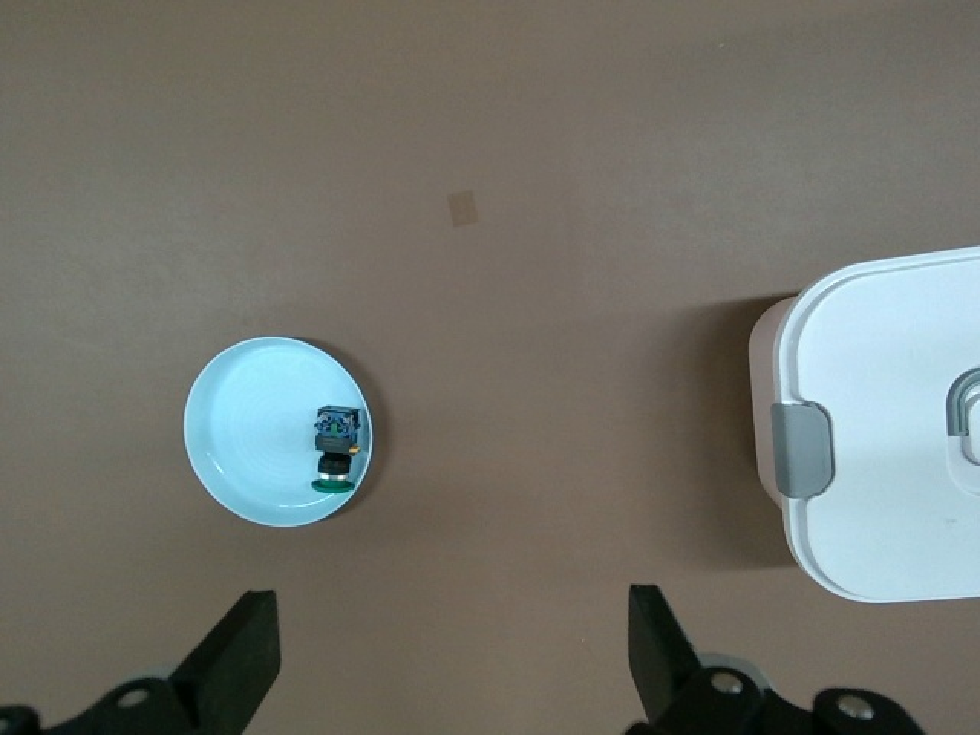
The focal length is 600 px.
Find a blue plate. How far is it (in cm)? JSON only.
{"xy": [256, 397], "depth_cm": 57.8}
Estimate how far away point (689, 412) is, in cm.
55.0
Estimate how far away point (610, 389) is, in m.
0.553
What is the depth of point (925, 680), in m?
0.564
